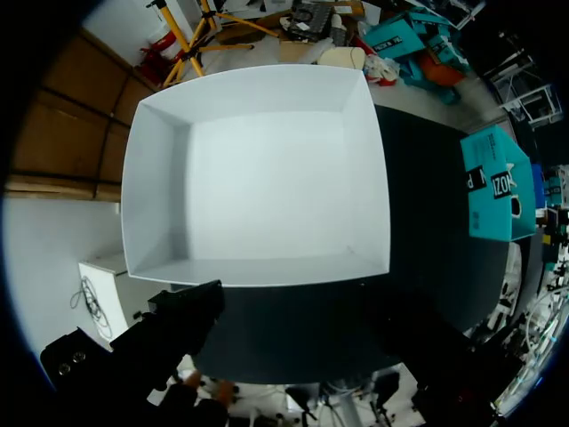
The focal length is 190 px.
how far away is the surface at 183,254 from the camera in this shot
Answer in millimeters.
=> approximately 341mm
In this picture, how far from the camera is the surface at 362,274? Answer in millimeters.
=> approximately 210mm
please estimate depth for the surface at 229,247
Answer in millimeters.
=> approximately 342mm
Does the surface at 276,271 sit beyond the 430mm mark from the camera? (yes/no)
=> no
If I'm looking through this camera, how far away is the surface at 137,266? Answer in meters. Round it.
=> approximately 0.23m
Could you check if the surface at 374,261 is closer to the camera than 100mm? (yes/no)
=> no
